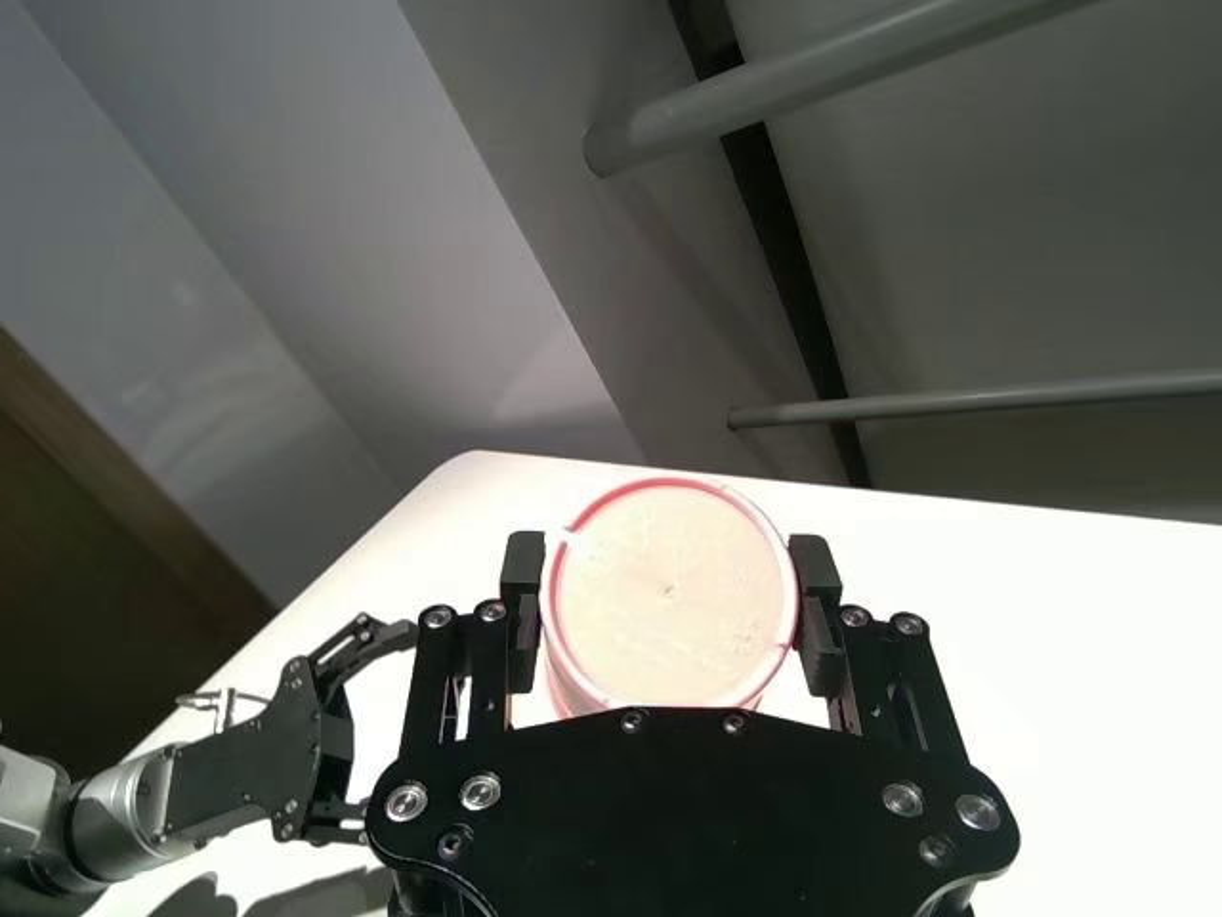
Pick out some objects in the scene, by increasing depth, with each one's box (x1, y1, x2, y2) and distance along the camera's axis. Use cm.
- grey metal pipe: [584, 0, 1096, 176], 54.4 cm
- grey metal pipe: [727, 369, 1222, 430], 63.3 cm

